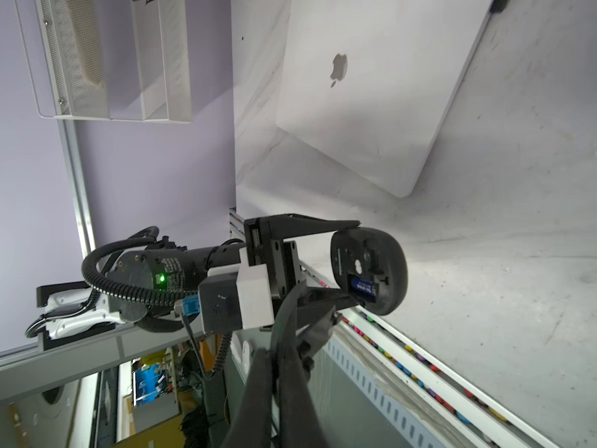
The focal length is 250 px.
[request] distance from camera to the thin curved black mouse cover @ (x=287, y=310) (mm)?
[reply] Approximately 100 mm.
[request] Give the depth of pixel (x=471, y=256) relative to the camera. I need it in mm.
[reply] Approximately 254 mm.
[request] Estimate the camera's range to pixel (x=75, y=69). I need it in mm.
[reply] Approximately 408 mm.
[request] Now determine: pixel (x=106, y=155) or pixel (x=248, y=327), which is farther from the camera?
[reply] Pixel (x=106, y=155).
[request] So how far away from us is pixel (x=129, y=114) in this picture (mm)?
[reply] Approximately 578 mm.
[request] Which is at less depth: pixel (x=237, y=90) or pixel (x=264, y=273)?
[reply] Pixel (x=264, y=273).
